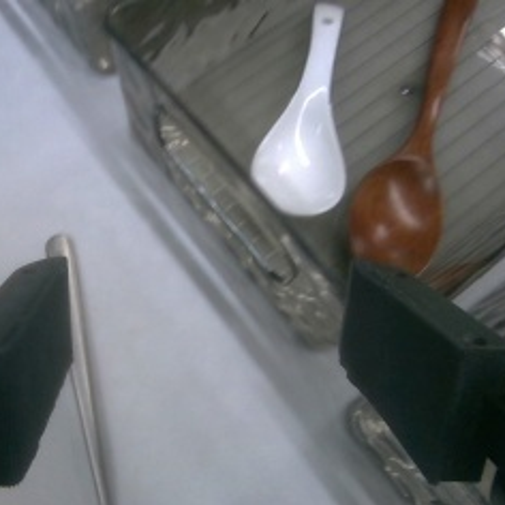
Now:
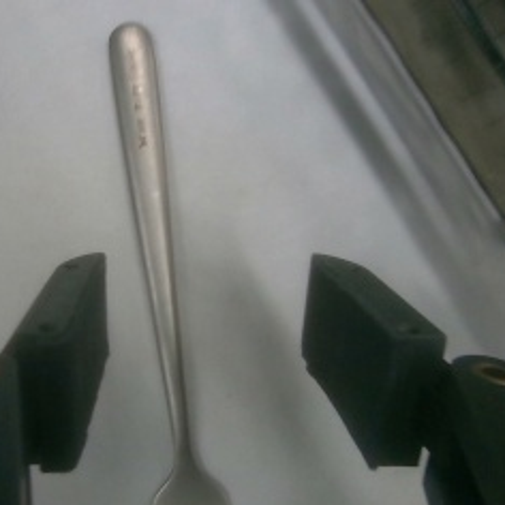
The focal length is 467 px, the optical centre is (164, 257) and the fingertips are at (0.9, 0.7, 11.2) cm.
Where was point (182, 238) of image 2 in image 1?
[98, 364]
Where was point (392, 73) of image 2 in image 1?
[221, 249]
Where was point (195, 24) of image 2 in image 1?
[99, 231]
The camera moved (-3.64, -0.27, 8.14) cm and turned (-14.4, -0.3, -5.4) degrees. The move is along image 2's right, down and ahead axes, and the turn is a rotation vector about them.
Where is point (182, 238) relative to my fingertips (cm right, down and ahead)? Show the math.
Match in image 1: (98, 364)
Lens distortion: small
Without the rotation = (98, 364) rotated by (14.4, 0.3, 5.4) degrees = (98, 239)
Shift in x = 98 − 182 = -84 px
Pixels from centre = 98 − 164 = -66 px
Depth = (focal length × move right − pixels from centre × move ahead) ÷ shift = (467 × (-3.64) − (-66) × 8.14) ÷ (-84) = (-1699.88 − (-537.24)) ÷ (-84) = -1162.64 ÷ (-84) = 13.8 cm
Right of the camera = (x − centre x) × depth ÷ focal length = (182 − 164) × 13.8 ÷ 467 = 0.5 cm
Down from the camera = (y − centre y) × depth ÷ focal length = (238 − 257) × 13.8 ÷ 467 = -0.6 cm
Offset = (right, down, depth) − fingertips = (0.5, -0.6, 13.8) − (0.9, 0.7, 11.2) = (-0.4, -1.3, 2.6) cm
If I closed now, would that point be between the fingertips? no
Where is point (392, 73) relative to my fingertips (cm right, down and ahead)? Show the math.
Match in image 1: (221, 249)
Lens distortion: small
Without the rotation = (221, 249) rotated by (14.4, 0.3, 5.4) degrees = (232, 135)
Shift in x = 232 − 392 = -160 px
Pixels from centre = 232 − 164 = 68 px
Depth = (focal length × move right − pixels from centre × move ahead) ÷ shift = (467 × (-3.64) − 68 × 8.14) ÷ (-160) = (-1699.88 − 553.52) ÷ (-160) = -2253.4 ÷ (-160) = 14.1 cm
Right of the camera = (x − centre x) × depth ÷ focal length = (392 − 164) × 14.1 ÷ 467 = 6.9 cm
Down from the camera = (y − centre y) × depth ÷ focal length = (73 − 257) × 14.1 ÷ 467 = -5.6 cm
Offset = (right, down, depth) − fingertips = (6.9, -5.6, 14.1) − (0.9, 0.7, 11.2) = (6.0, -6.3, 2.9) cm
If I closed now, would that point be between the fingertips? no
